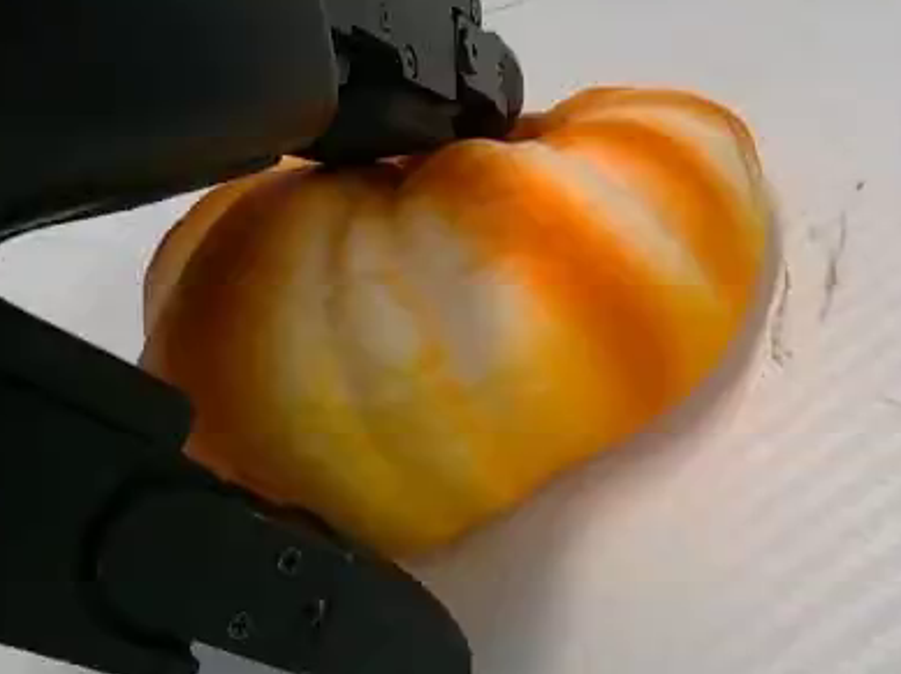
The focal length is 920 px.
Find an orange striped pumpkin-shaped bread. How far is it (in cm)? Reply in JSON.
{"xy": [408, 337], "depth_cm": 12.0}
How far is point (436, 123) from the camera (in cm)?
12.8
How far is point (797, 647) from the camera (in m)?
0.103
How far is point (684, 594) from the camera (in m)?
0.113
